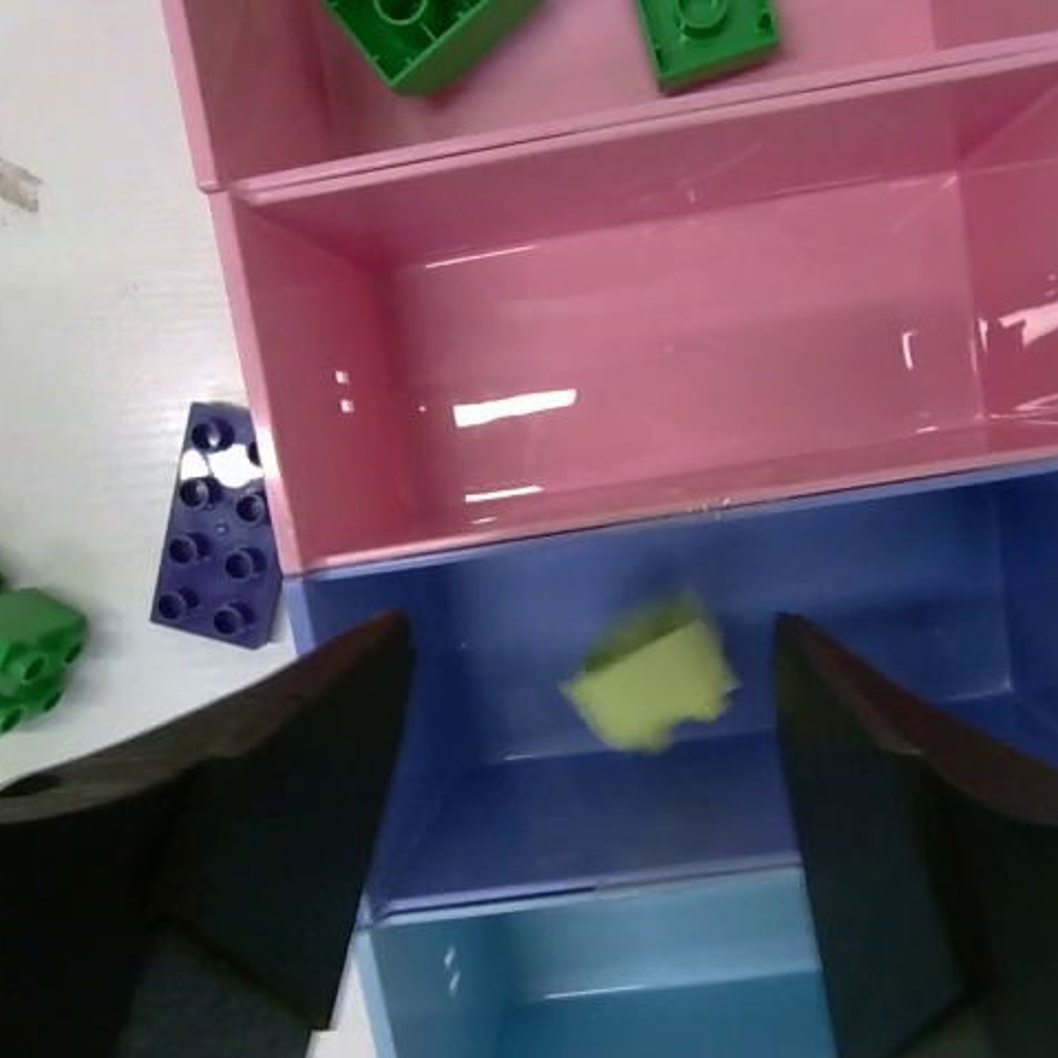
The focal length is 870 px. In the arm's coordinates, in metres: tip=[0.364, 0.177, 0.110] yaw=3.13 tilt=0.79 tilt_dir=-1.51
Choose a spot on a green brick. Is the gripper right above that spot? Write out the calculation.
Green brick: at (1, 652)
Spot straight below the gripper: (627, 565)
Offset right in the picture ≈ -0.159 m
Offset up in the picture ≈ -0.021 m
Picture right, in the arm's axes = (cos(yaw), sin(yaw)) = (cos(3.13), sin(3.13)) = (-1.000, 0.012)
Picture up, in the arm's axes = (-sin(yaw), cos(yaw)) = (-0.012, -1.000)
Move = offset right × picture right + offset up × picture up = -0.159 × (-1.000, 0.012) + (-0.021) × (-0.012, -1.000) = (0.159, 0.019) m
New position = tip + move = (0.364, 0.177) + (0.159, 0.019) = (0.523, 0.196) m
Length of the move = √(0.159² + 0.019²) = 0.160 m
Lined up (within 0.02 m)? 0.160 ≥ 0.02, so no
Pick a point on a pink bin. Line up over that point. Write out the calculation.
Pink bin: at (827, 288)
Spot straight below the gripper: (627, 565)
Offset right in the picture ≈ 0.052 m
Offset up in the picture ≈ 0.074 m
Picture right, in the arm's axes = (cos(yaw), sin(yaw)) = (cos(3.13), sin(3.13)) = (-1.000, 0.012)
Picture up, in the arm's axes = (-sin(yaw), cos(yaw)) = (-0.012, -1.000)
Move = offset right × picture right + offset up × picture up = 0.052 × (-1.000, 0.012) + 0.074 × (-0.012, -1.000) = (-0.053, -0.073) m
New position = tip + move = (0.364, 0.177) + (-0.053, -0.073) = (0.311, 0.104) m
Length of the move = √((-0.053)² + (-0.073)²) = 0.090 m
Lined up to begin with (within 0.02 m)? 0.090 ≥ 0.02, so no
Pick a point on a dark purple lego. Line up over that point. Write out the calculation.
Dark purple lego: at (217, 584)
Spot straight below the gripper: (627, 565)
Offset right in the picture ≈ -0.113 m
Offset up in the picture ≈ -0.006 m
Picture right, in the arm's axes = (cos(yaw), sin(yaw)) = (cos(3.13), sin(3.13)) = (-1.000, 0.012)
Picture up, in the arm's axes = (-sin(yaw), cos(yaw)) = (-0.012, -1.000)
Move = offset right × picture right + offset up × picture up = -0.113 × (-1.000, 0.012) + (-0.006) × (-0.012, -1.000) = (0.113, 0.005) m
New position = tip + move = (0.364, 0.177) + (0.113, 0.005) = (0.477, 0.182) m
Length of the move = √(0.113² + 0.005²) = 0.113 m
Lined up to begin with (within 0.02 m)? 0.113 ≥ 0.02, so no
